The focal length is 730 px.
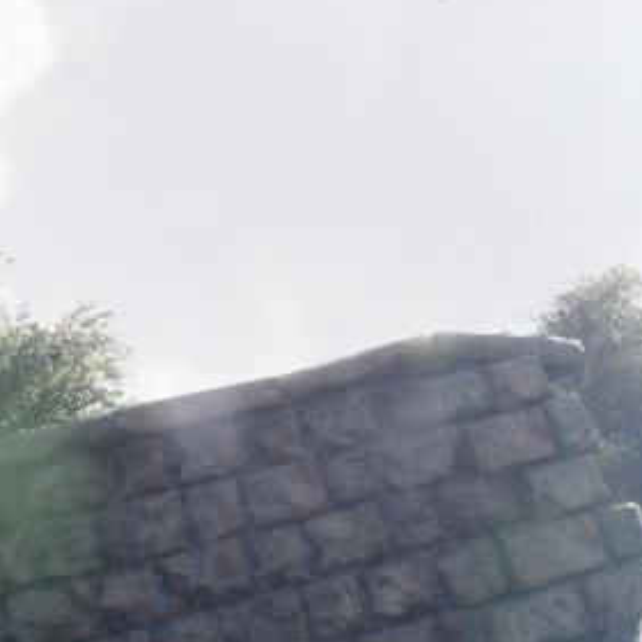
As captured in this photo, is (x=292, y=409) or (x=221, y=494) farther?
(x=292, y=409)

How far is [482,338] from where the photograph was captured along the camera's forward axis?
5.82 m

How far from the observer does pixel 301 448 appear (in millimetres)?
5316

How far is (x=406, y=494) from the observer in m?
5.22

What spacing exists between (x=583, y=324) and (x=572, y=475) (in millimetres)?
10729

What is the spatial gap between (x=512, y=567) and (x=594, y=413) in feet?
38.2

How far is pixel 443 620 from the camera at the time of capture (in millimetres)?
4824

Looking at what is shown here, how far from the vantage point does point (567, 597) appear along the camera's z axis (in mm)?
4919

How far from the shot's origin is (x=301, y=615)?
476cm

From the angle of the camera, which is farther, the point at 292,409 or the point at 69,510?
the point at 292,409

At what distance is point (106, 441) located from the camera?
5189mm

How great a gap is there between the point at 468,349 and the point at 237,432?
193 centimetres

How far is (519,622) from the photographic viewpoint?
15.8ft

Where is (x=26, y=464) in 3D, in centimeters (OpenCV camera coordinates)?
(-204, 102, 507)

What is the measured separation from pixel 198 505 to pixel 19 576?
4.01ft

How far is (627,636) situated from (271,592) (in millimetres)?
2420

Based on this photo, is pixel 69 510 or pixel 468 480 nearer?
pixel 69 510

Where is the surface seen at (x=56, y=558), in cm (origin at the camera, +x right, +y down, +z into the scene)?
(-175, 159, 480)

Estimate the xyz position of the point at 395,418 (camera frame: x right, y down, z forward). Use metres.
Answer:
(0.57, 0.76, 5.49)

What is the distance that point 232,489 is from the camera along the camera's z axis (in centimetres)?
512

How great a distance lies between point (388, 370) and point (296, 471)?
1.06 m
